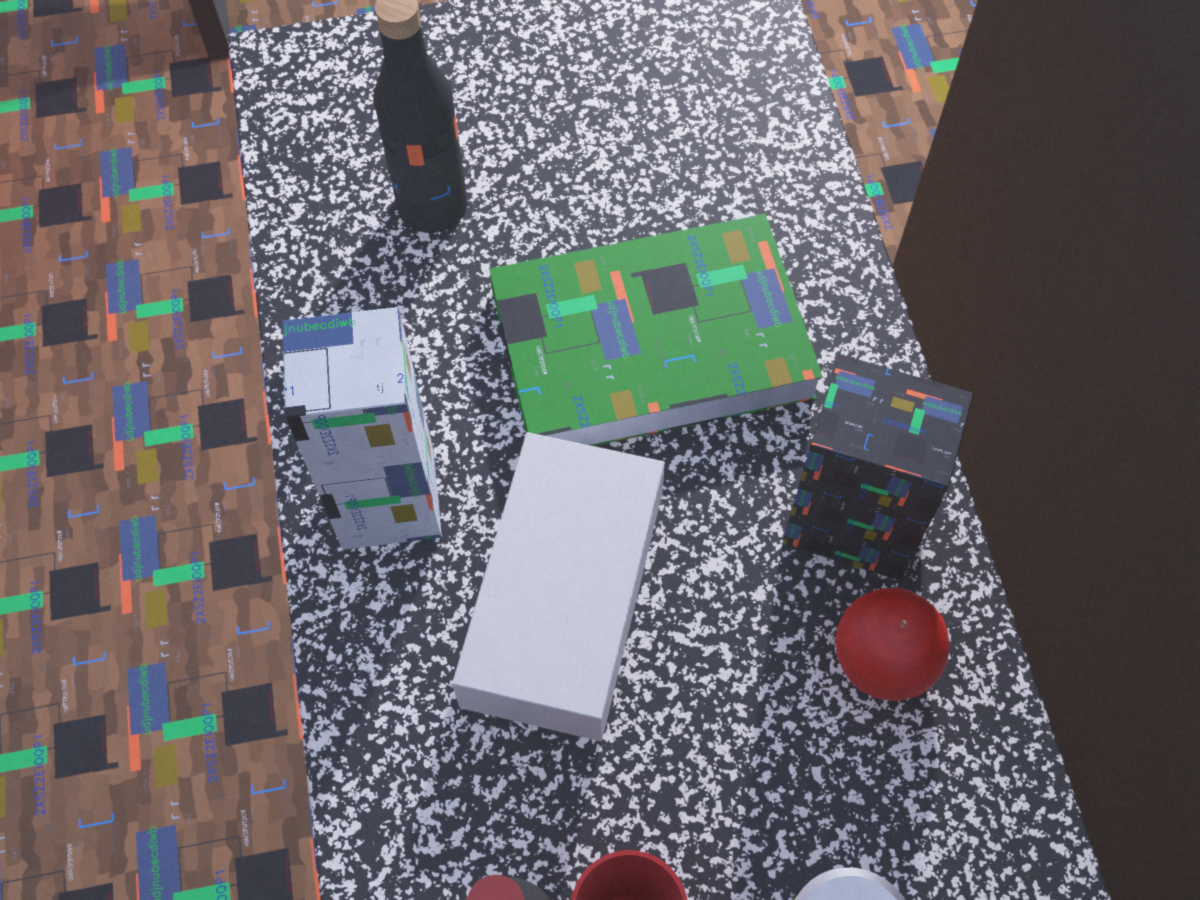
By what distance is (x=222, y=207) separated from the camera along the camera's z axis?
2.273 m

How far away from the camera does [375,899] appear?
95.5 cm

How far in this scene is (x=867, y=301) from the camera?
45.77 inches

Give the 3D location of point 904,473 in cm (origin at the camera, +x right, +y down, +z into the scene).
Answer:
(19.4, 1.5, 91.1)

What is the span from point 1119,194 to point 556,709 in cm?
68.2

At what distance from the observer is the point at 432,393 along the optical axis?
3.695 feet

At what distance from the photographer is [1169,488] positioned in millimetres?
1243

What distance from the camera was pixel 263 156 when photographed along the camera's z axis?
1.230 m

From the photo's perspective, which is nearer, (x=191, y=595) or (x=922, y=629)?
(x=922, y=629)

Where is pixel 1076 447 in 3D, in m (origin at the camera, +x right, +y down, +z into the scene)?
(0.473, -0.002, 1.421)

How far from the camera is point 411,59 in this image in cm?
102.9

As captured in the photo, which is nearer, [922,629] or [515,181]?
[922,629]

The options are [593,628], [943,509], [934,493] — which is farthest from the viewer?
[943,509]

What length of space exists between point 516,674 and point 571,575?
80 millimetres

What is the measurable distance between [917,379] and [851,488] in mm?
84

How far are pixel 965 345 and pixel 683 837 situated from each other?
0.889 meters

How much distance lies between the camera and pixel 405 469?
3.154ft
